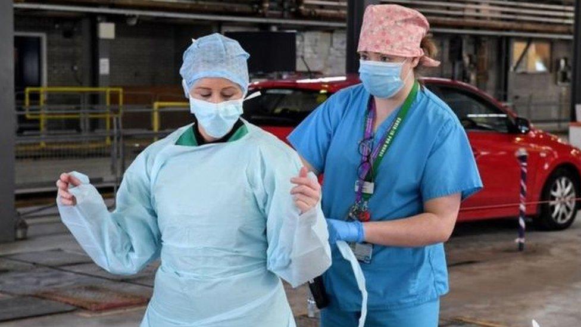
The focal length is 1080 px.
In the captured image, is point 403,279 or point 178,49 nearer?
point 403,279

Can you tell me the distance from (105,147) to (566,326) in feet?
28.9

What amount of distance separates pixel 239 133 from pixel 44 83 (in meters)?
21.3

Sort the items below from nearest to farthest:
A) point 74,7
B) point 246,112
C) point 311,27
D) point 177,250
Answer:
point 177,250 < point 246,112 < point 74,7 < point 311,27

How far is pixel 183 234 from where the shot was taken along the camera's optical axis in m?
3.28

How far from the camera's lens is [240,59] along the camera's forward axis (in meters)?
3.34

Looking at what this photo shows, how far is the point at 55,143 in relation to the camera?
14.6 metres

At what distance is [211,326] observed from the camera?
3275 millimetres

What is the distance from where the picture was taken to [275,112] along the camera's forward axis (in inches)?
417

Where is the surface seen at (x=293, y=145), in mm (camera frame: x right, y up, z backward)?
(10, 68, -4105)

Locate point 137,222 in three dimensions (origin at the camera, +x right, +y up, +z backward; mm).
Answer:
(-488, -188, -3449)

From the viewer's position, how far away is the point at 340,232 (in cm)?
348

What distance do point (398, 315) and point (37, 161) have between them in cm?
1227

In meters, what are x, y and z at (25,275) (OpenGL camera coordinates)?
(-2.29, -0.96, -9.34)

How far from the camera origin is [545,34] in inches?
1237

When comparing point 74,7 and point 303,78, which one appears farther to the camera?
point 74,7

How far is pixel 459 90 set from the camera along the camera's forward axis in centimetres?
1145

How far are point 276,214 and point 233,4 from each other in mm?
20489

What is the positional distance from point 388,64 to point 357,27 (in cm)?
888

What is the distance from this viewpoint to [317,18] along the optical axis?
24.5 metres

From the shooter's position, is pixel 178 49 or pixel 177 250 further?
pixel 178 49

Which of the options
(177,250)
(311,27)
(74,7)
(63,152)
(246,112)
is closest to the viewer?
(177,250)

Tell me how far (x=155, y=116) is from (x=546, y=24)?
53.7ft
